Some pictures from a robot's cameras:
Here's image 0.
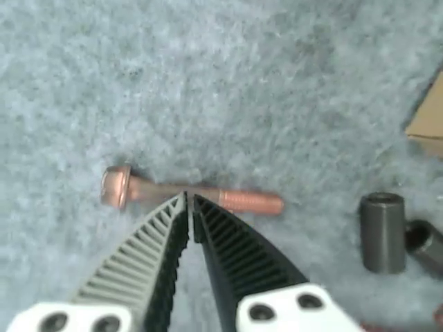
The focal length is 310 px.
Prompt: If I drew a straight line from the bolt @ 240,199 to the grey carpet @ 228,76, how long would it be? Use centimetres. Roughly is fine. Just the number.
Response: 5

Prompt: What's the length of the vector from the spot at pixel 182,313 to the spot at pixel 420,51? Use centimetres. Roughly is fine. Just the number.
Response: 16

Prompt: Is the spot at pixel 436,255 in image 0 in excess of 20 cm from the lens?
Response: no

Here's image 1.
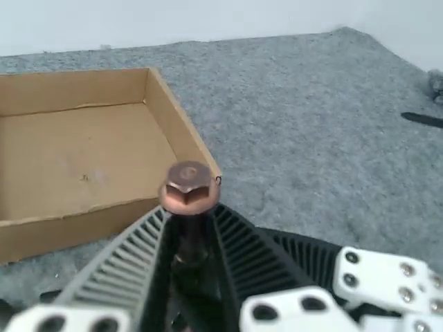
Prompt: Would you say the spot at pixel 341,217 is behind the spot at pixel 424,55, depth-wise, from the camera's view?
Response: no

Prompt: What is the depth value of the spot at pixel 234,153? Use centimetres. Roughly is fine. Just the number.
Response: 34

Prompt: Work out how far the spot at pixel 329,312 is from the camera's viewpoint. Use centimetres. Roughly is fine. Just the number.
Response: 7

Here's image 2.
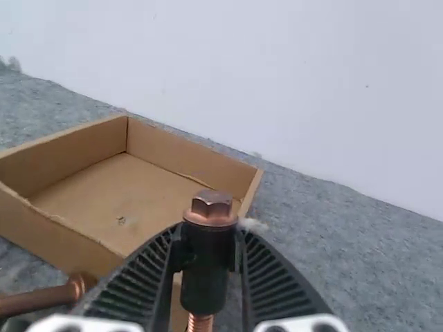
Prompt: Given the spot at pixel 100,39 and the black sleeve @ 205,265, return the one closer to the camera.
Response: black sleeve @ 205,265

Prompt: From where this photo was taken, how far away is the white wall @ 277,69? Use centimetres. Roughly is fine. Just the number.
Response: 37

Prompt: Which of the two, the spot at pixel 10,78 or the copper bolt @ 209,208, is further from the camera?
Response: spot at pixel 10,78

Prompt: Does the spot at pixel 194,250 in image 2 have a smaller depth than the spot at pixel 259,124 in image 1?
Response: yes

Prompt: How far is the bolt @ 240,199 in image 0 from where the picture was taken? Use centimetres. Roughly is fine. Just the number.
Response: 13

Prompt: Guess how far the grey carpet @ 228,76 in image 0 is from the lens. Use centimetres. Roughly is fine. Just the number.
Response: 12

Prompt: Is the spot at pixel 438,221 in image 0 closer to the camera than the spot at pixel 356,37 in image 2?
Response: yes

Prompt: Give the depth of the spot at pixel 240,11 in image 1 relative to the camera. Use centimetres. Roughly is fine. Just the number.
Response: 52

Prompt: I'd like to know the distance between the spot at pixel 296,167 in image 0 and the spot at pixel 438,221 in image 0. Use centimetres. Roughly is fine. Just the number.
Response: 8

